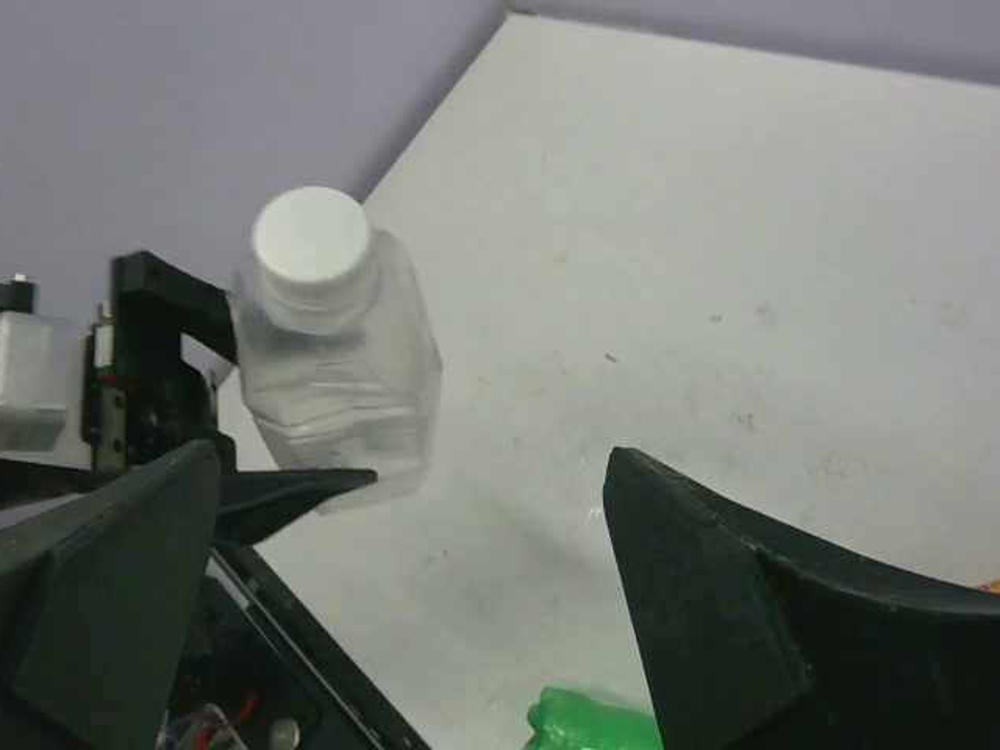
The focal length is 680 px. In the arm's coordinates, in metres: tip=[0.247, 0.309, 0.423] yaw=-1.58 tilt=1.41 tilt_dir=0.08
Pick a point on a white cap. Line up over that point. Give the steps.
White cap: pixel (310, 227)
Spot straight below the gripper: (684, 660)
Error right in the image ≈ -0.045 m
Error up in the image ≈ 0.095 m
Image right, in the arm's axes = (cos(yaw), sin(yaw)) = (cos(-1.58), sin(-1.58)) = (-0.009, -1.000)
Image up, in the arm's axes = (-sin(yaw), cos(yaw)) = (1.000, -0.009)
Move = error right × image right + error up × image up = -0.045 × (-0.009, -1.000) + 0.095 × (1.000, -0.009) = (0.095, 0.044) m
Goal = tip + move = (0.247, 0.309) + (0.095, 0.044) = (0.342, 0.353) m
Length of the move = √(0.095² + 0.044²) = 0.105 m
Lined up before the move (within 0.02 m)? 0.105 ≥ 0.02, so no
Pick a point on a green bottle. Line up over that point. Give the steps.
Green bottle: pixel (558, 719)
Spot straight below the gripper: (684, 660)
Error right in the image ≈ -0.083 m
Error up in the image ≈ -0.037 m
Image right, in the arm's axes = (cos(yaw), sin(yaw)) = (cos(-1.58), sin(-1.58)) = (-0.009, -1.000)
Image up, in the arm's axes = (-sin(yaw), cos(yaw)) = (1.000, -0.009)
Move = error right × image right + error up × image up = -0.083 × (-0.009, -1.000) + (-0.037) × (1.000, -0.009) = (-0.036, 0.083) m
Goal = tip + move = (0.247, 0.309) + (-0.036, 0.083) = (0.211, 0.392) m
Length of the move = √((-0.036)² + 0.083²) = 0.090 m
Lined up before the move (within 0.02 m)? 0.090 ≥ 0.02, so no
